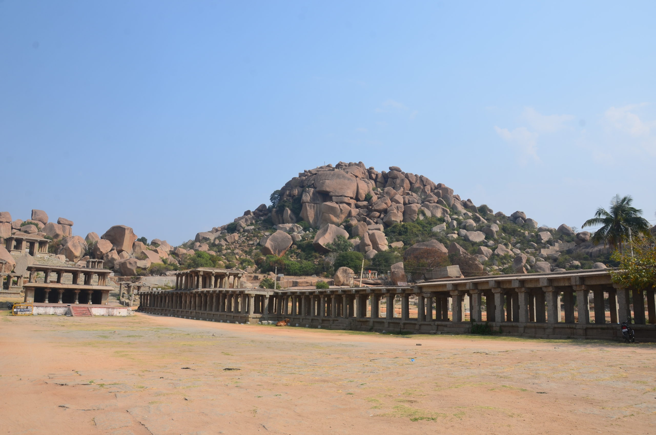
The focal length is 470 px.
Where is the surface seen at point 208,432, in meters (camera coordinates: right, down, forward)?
(-1.68, 3.01, 6.63)

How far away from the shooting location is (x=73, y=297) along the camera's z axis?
61.9 meters

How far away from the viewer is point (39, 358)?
14711 mm

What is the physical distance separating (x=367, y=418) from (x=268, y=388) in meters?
3.05

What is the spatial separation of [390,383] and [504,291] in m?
24.3

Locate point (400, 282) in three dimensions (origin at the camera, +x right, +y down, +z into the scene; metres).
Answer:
(10.21, 9.23, 66.94)

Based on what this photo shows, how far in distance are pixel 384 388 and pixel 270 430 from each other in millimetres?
3763

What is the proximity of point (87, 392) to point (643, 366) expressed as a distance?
13.8m

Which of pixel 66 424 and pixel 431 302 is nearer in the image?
pixel 66 424

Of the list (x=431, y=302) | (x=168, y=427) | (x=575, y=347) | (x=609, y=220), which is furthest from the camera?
(x=609, y=220)

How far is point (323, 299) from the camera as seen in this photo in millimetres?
43281

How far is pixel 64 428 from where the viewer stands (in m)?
6.66

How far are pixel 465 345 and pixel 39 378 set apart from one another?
16.0m

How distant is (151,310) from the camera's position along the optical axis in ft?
254

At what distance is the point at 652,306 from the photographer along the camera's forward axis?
25.7 metres

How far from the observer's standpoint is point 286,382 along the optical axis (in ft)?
34.9

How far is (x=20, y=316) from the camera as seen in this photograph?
43.3m

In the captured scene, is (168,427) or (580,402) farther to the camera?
(580,402)

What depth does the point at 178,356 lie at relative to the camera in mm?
16109

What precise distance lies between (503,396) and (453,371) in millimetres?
3167

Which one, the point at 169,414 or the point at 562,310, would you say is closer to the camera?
the point at 169,414

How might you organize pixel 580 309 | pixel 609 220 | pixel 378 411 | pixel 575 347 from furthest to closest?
pixel 609 220 > pixel 580 309 > pixel 575 347 > pixel 378 411

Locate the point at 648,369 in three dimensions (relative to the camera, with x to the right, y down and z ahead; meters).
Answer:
(8.28, 3.94, 12.22)
